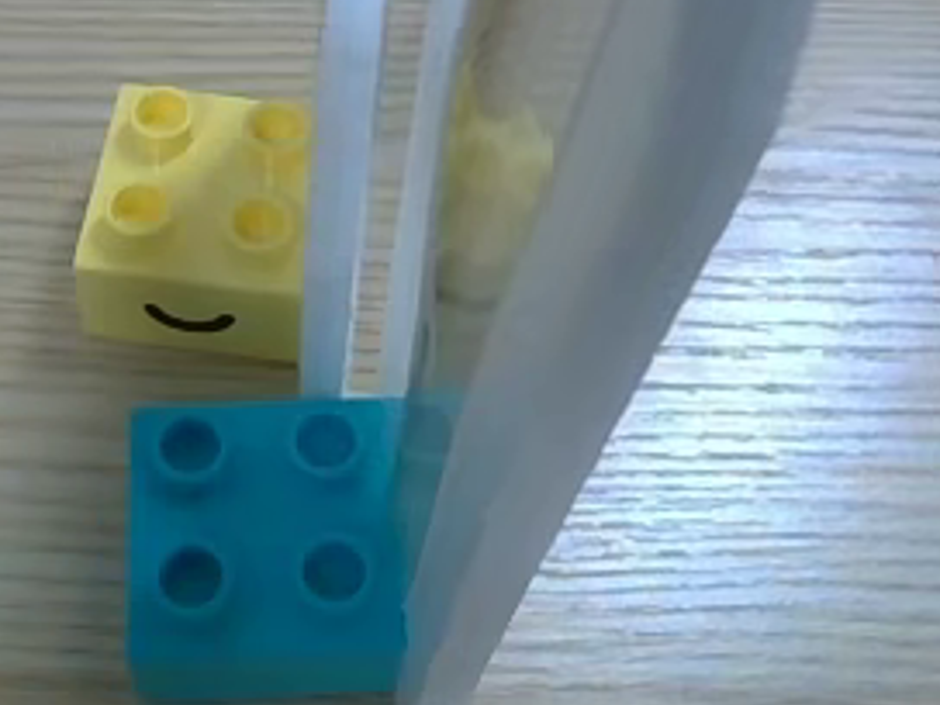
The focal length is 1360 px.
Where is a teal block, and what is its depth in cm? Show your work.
Position in the image: (267, 582)
Edge pixels: (266, 402), (266, 699)
Span in pixels = 699 − 402 = 297 px
Actual span ≈ 3.4 cm
Distance from the camera = focal length × actual span ÷ span in pixels = 1360 × 3.4 ÷ 297 = 15.6 cm
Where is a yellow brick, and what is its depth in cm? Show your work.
Position in the image: (191, 236)
Edge pixels: (182, 346), (212, 95)
Span in pixels = √((212 − 182)² + (346 − 95)²) = 253 px
Actual span ≈ 3.4 cm
Distance from the camera = focal length × actual span ÷ span in pixels = 1360 × 3.4 ÷ 253 = 18.3 cm
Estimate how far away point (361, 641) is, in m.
0.148
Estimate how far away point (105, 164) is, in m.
0.182
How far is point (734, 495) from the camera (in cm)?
18.5
